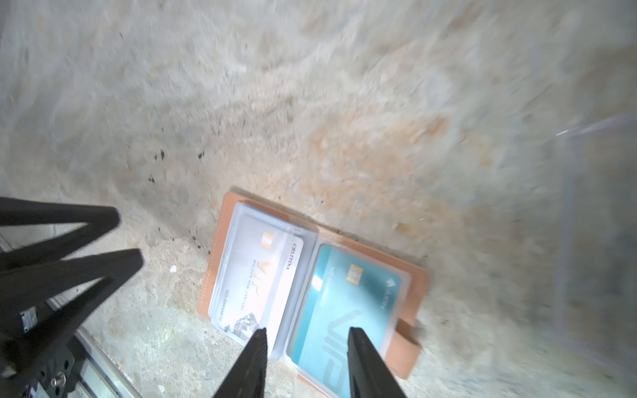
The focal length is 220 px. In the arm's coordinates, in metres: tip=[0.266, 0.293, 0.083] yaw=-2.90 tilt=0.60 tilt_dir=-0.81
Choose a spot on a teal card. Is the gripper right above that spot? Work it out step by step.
Teal card: at (344, 303)
Where the gripper would land: (339, 294)
Error right in the picture ≈ 0.003 m
Error up in the picture ≈ -0.006 m
Picture right, in the arm's axes = (cos(yaw), sin(yaw)) = (cos(-2.90), sin(-2.90)) = (-0.971, -0.239)
Picture up, in the arm's axes = (-sin(yaw), cos(yaw)) = (0.239, -0.971)
Move = error right × picture right + error up × picture up = 0.003 × (-0.971, -0.239) + (-0.006) × (0.239, -0.971) = (-0.004, 0.005) m
Goal = tip + move = (0.266, 0.293) + (-0.004, 0.005) = (0.262, 0.298) m
Length of the move = √((-0.004)² + 0.005²) = 0.006 m
Lined up (within 0.02 m)? 0.006 < 0.02, so yes
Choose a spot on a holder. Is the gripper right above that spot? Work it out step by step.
Holder: at (417, 289)
Where the gripper would land: (339, 294)
Error right in the picture ≈ 0.050 m
Error up in the picture ≈ 0.006 m
Picture right, in the arm's axes = (cos(yaw), sin(yaw)) = (cos(-2.90), sin(-2.90)) = (-0.971, -0.239)
Picture up, in the arm's axes = (-sin(yaw), cos(yaw)) = (0.239, -0.971)
Move = error right × picture right + error up × picture up = 0.050 × (-0.971, -0.239) + 0.006 × (0.239, -0.971) = (-0.047, -0.018) m
Goal = tip + move = (0.266, 0.293) + (-0.047, -0.018) = (0.219, 0.275) m
Length of the move = √((-0.047)² + (-0.018)²) = 0.050 m
Lined up (within 0.02 m)? 0.050 ≥ 0.02, so no
